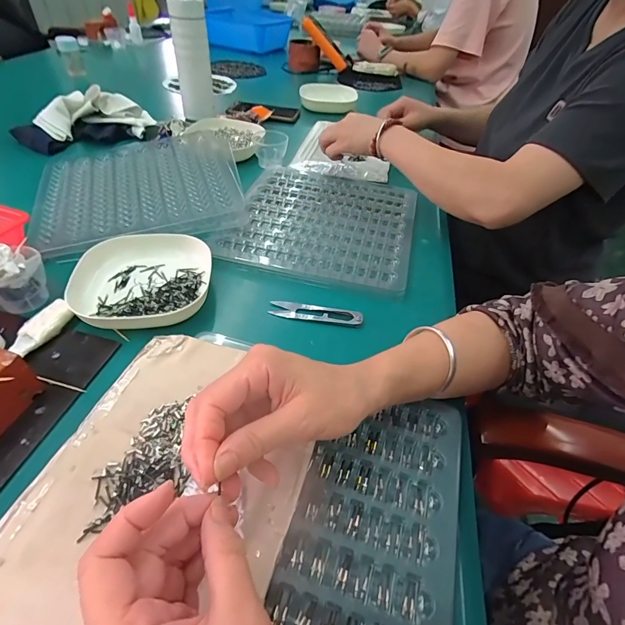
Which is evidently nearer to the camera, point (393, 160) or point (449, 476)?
point (449, 476)

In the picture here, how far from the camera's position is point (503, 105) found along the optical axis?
64.7 centimetres

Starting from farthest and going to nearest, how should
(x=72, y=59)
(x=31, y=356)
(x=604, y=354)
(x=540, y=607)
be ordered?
(x=72, y=59)
(x=31, y=356)
(x=540, y=607)
(x=604, y=354)

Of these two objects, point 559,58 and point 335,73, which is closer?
point 559,58

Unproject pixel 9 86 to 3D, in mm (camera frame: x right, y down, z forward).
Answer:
(-1055, -787, 1302)

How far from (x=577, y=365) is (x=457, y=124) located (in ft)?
2.148

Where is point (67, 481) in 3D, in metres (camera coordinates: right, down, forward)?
(-0.171, 0.118, 0.261)

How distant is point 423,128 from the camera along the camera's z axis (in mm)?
770

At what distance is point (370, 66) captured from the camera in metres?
1.177

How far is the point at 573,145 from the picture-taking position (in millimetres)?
439

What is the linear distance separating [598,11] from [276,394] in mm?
682

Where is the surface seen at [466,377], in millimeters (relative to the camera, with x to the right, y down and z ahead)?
(134, 57, 324)

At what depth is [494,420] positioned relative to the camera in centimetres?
40.8

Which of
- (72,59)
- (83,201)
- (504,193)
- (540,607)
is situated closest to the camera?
(540,607)

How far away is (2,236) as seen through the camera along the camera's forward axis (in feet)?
1.377

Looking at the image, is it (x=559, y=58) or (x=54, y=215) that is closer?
(x=54, y=215)

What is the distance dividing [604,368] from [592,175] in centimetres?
32.1

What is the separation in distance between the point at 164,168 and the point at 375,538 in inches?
22.31

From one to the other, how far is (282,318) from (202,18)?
0.669m

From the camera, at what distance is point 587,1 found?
1.776ft

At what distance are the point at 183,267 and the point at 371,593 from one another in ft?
1.239

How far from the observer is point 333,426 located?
238 mm

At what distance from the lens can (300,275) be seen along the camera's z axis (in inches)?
17.84
